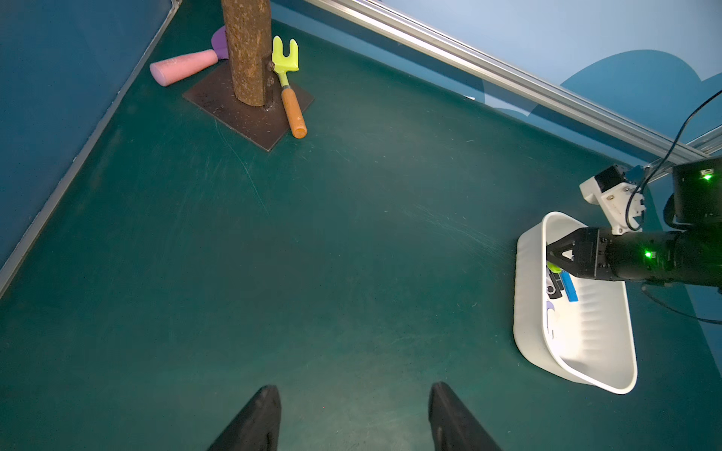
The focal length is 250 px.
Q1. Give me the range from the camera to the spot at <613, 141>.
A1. 24.5 inches.

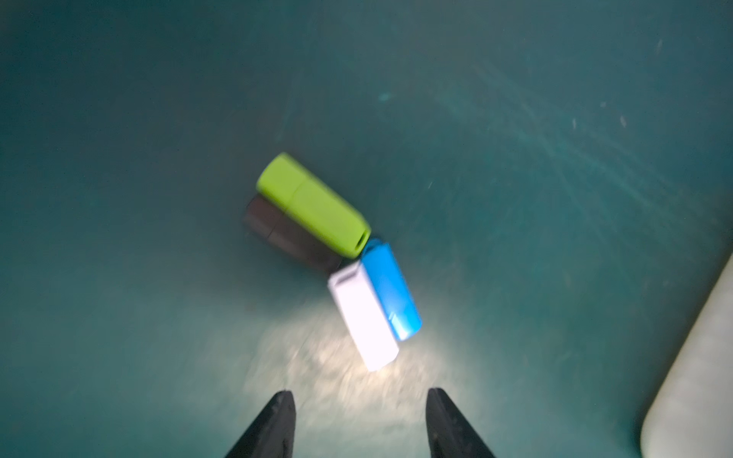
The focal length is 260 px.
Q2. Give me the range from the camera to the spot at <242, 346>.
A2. 5.5 inches.

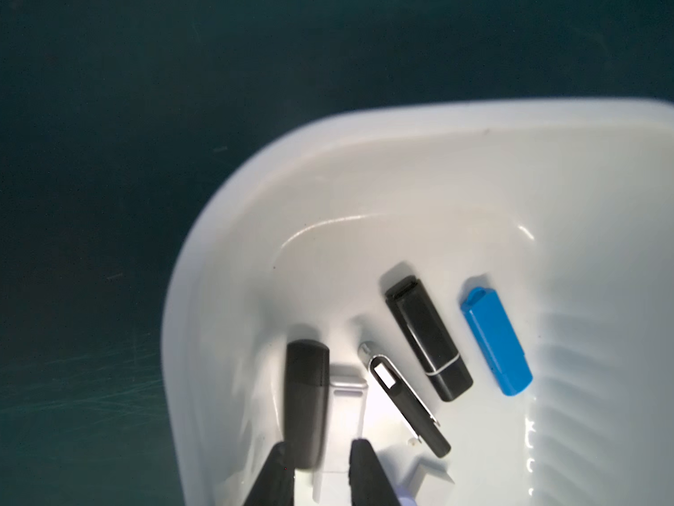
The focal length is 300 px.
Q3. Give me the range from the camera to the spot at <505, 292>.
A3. 5.7 inches.

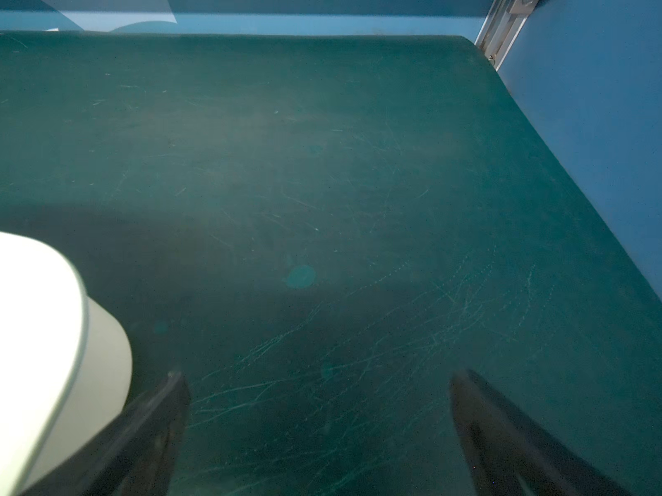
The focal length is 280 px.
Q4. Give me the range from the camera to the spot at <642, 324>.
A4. 7.9 inches.

